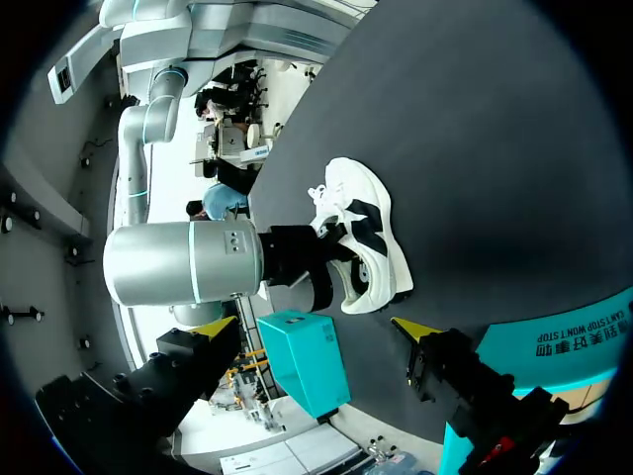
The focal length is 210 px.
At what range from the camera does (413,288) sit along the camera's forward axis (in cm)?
32.1

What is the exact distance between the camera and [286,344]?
2.703 ft

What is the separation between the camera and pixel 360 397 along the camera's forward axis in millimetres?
476

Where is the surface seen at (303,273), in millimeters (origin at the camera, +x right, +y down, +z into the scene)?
(-14, 38, 256)

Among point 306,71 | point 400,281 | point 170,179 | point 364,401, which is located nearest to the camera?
point 400,281

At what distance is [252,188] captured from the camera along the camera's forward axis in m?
1.078

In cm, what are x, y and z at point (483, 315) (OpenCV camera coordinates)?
(23.8, 10.3, 21.0)

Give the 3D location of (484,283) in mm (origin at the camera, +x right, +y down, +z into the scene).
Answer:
(230, 56, 211)

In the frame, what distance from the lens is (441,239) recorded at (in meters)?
0.268

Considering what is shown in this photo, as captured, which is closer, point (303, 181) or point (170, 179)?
point (303, 181)

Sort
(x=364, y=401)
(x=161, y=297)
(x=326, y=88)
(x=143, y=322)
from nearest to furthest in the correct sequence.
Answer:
(x=161, y=297) < (x=326, y=88) < (x=364, y=401) < (x=143, y=322)

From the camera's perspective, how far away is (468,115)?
0.187 metres

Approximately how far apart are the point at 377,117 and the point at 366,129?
1.40 inches

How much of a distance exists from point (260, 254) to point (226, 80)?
4.199 m

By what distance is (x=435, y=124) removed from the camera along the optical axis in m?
0.236

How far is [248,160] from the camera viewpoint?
2.915 m

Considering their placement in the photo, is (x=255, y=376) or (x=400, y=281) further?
(x=255, y=376)

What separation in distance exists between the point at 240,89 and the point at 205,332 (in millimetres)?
4366

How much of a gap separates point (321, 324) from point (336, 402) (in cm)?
26.6

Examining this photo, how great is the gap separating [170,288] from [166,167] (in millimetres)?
3856

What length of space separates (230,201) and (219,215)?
0.727ft

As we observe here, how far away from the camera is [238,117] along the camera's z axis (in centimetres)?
314.1

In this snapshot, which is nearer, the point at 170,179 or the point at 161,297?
the point at 161,297
